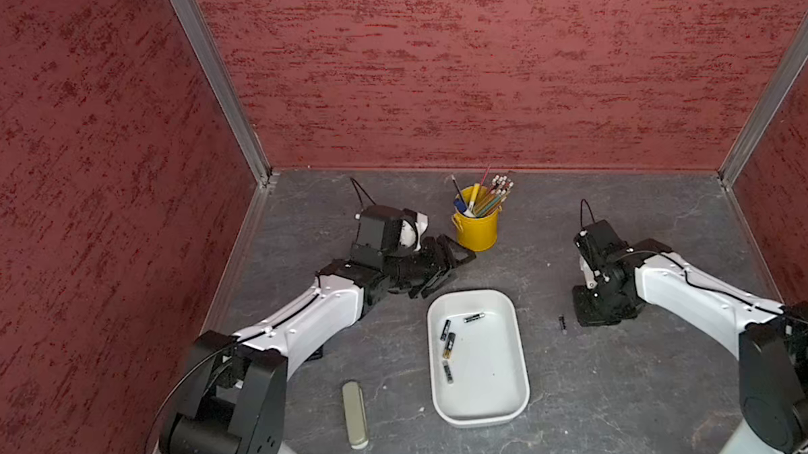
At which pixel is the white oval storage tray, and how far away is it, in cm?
(474, 338), 94.4 cm
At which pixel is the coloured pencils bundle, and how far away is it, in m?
(486, 196), 0.985 m
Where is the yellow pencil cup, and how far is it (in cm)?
(481, 232), 104.2 cm
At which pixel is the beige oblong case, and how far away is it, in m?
(358, 430), 0.810 m
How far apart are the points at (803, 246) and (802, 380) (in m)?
0.616
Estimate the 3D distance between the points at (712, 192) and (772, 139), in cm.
17.7
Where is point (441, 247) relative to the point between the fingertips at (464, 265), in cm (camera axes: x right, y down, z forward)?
-3.7, -3.6, -7.8
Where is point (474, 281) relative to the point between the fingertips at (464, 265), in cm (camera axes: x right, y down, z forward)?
1.7, 5.1, 16.6
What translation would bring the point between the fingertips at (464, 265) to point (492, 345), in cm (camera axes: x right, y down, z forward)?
5.3, 15.9, 5.8
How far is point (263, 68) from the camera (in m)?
1.043
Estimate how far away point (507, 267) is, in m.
1.057
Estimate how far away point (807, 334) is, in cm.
50.7
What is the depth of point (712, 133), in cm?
118.3
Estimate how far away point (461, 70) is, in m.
1.042
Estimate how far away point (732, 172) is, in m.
1.238
